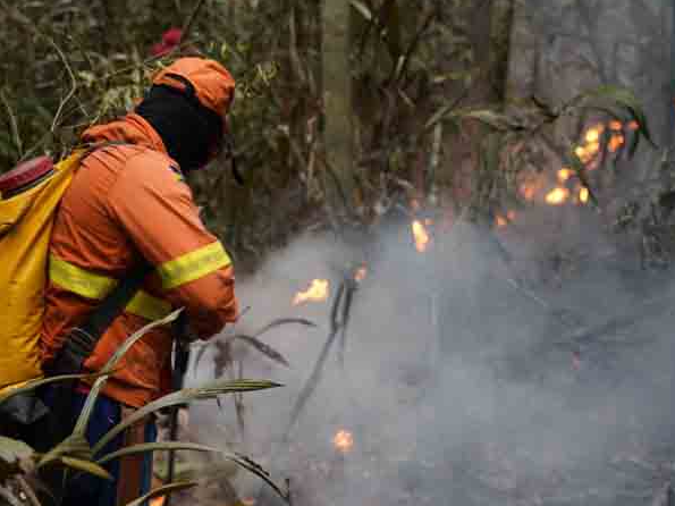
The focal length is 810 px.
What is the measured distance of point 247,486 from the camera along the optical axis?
13.5ft

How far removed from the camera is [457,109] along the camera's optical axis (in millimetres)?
5464

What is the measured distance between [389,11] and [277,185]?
62.2 inches

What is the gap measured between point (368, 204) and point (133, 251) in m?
2.83

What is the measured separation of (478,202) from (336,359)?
52.4 inches

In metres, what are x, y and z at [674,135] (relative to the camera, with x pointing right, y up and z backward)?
(2.65, 0.92, -6.48)

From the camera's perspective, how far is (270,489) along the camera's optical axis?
4.08 meters

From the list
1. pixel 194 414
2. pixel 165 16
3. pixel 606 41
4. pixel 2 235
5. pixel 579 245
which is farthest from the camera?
pixel 606 41

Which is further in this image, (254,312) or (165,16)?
(165,16)

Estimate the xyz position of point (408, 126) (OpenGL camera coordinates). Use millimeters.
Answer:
(524, 931, -5962)

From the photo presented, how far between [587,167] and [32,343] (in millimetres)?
6467

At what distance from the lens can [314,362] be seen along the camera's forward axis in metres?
5.06

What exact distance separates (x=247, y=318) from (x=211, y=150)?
86.7 inches

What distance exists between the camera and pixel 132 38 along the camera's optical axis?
744 centimetres

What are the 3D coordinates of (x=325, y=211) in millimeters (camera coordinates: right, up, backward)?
(-83, 272, -5288)

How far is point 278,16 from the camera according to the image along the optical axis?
602 cm

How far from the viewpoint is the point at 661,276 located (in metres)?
5.55

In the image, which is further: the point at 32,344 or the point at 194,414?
the point at 194,414

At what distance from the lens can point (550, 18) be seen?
377 inches

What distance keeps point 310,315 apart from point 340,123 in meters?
1.28

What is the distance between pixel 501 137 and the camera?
5198mm

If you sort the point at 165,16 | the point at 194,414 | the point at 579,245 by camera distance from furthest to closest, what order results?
the point at 165,16 → the point at 579,245 → the point at 194,414

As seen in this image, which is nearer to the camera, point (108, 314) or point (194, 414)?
point (108, 314)
